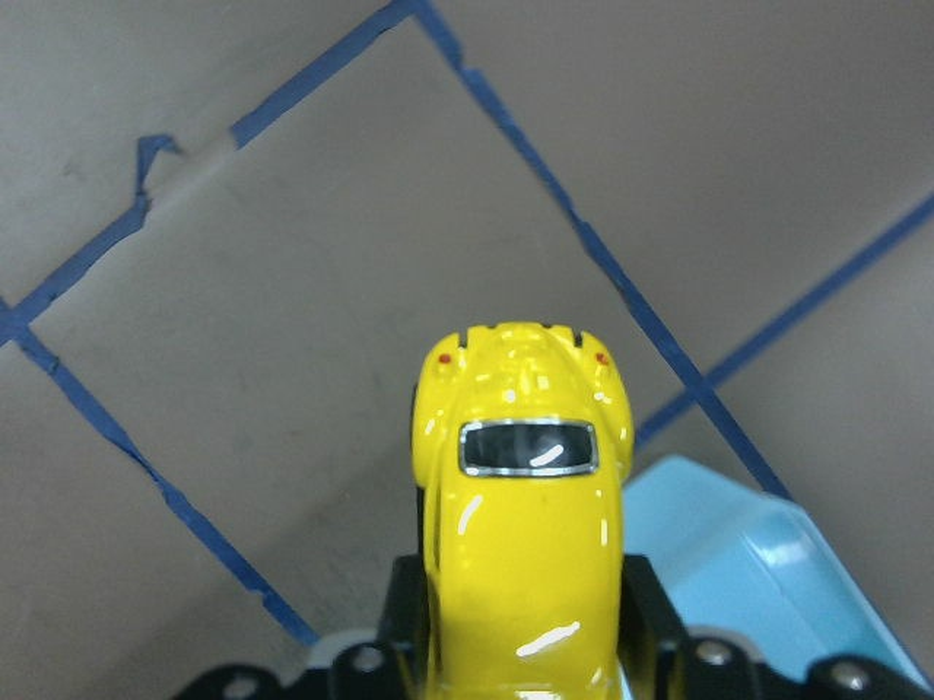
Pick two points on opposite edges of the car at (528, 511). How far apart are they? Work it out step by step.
Real span ~ 3.9 cm
Opposite edges: (421, 511), (620, 511)
Span in the image = 620 - 421 = 199 px
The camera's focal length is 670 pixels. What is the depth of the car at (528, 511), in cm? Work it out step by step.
Distance from the camera = focal length * real span / span in the image = 670 * 3.9 / 199 = 13.1 cm
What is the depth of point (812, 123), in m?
0.339
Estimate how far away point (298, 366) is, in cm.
33.3
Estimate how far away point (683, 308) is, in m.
0.345
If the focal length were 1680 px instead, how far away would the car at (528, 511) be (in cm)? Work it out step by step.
Distance from the camera = focal length * real span / span in the image = 1680 * 3.9 / 199 = 32.9 cm
